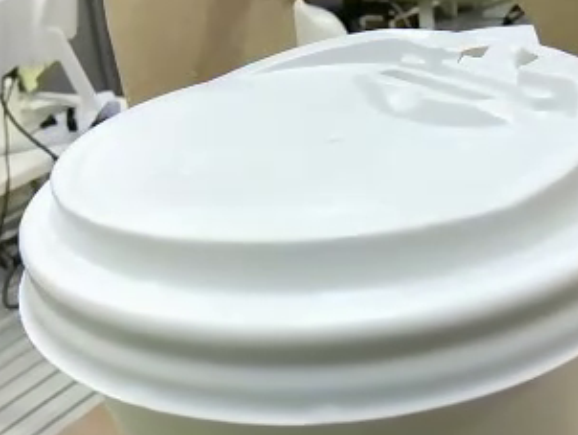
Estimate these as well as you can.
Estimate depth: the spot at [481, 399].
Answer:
0.063m.
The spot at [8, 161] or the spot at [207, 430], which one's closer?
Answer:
The spot at [207, 430], by the look of it.
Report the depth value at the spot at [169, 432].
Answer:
I'd estimate 0.072m.
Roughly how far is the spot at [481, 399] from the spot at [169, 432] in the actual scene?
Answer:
About 0.033m.
